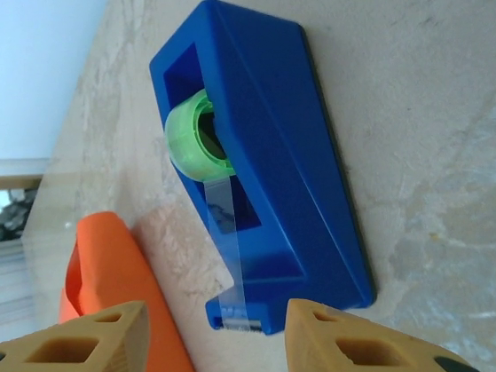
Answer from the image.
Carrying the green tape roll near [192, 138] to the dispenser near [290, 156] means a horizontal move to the right in the frame.
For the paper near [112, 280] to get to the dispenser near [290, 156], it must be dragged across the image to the right.
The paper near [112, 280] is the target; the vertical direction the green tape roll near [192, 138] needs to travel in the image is down.
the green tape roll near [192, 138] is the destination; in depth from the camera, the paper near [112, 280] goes closer
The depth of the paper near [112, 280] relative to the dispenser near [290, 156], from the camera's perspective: farther.
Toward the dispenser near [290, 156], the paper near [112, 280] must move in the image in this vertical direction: up.
